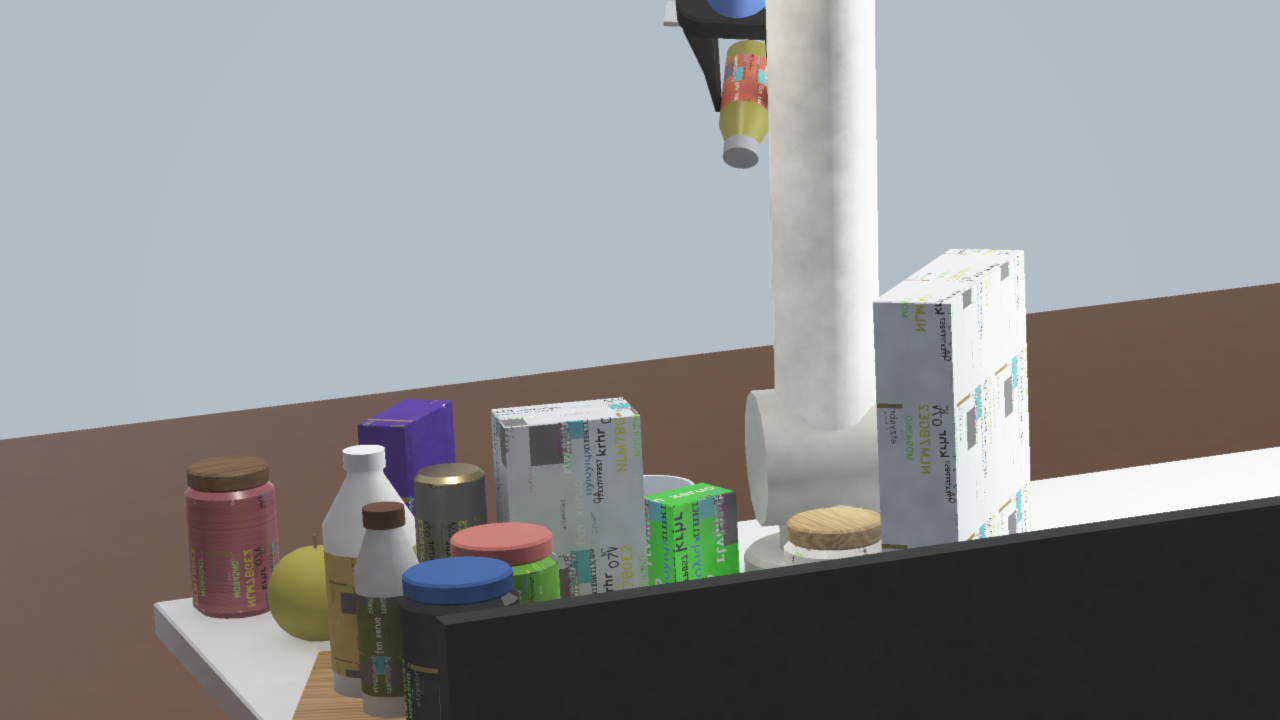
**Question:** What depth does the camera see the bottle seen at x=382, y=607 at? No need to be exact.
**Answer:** 264 centimeters

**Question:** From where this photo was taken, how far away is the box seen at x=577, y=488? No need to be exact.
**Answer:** 277 centimeters

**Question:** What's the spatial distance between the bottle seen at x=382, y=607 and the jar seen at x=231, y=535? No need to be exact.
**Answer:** 31 centimeters

